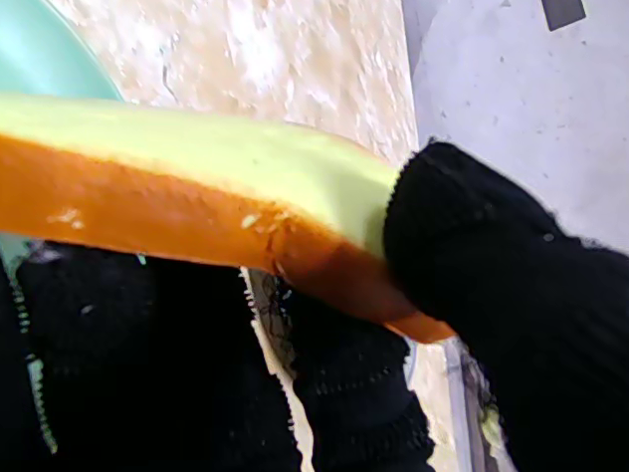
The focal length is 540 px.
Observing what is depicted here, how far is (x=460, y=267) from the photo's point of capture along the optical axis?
0.070 m

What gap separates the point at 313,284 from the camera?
0.088 m

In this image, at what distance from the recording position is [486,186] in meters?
0.076

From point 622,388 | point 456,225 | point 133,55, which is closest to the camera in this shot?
point 622,388

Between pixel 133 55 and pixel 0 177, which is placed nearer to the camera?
pixel 0 177

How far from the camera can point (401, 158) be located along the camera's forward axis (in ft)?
1.800

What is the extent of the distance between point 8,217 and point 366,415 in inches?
2.86

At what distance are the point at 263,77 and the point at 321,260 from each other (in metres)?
0.300

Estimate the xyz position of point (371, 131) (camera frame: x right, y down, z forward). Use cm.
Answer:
(5.1, -9.3, 49.8)

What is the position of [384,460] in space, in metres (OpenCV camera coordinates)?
(0.014, 0.045, 0.106)

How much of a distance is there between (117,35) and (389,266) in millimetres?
230

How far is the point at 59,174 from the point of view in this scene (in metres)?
0.075

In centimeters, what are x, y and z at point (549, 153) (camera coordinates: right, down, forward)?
(25.0, -8.6, 58.4)

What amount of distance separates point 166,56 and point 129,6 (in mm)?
28

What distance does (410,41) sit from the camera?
0.694 m

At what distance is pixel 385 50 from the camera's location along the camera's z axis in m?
0.576

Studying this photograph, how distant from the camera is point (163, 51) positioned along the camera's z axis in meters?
0.289

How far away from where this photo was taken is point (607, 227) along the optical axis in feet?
1.734

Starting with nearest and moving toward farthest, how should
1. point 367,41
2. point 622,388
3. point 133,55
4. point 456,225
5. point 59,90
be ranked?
point 622,388, point 456,225, point 59,90, point 133,55, point 367,41

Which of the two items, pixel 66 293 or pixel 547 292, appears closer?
pixel 547 292

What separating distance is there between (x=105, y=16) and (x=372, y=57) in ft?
1.065

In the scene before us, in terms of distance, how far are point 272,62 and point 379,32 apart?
9.16 inches
